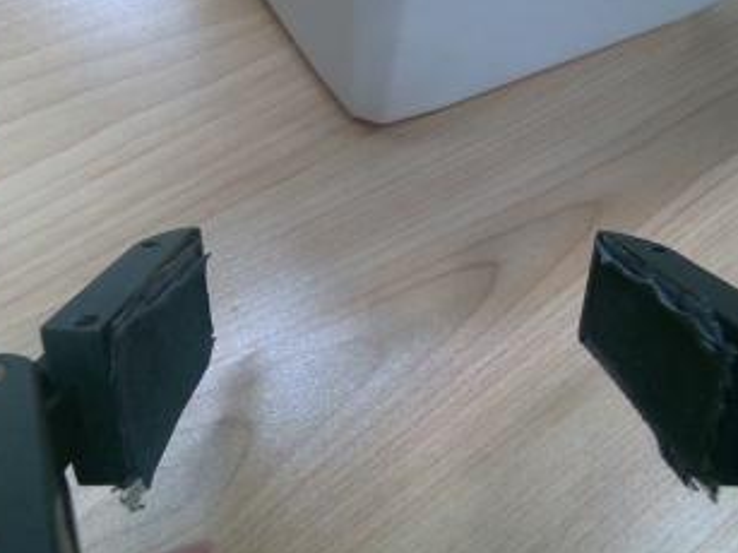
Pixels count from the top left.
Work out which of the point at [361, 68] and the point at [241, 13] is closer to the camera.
The point at [361, 68].

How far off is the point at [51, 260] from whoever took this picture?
That's 0.131 m.

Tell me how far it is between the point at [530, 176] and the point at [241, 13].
About 0.111 m apart.

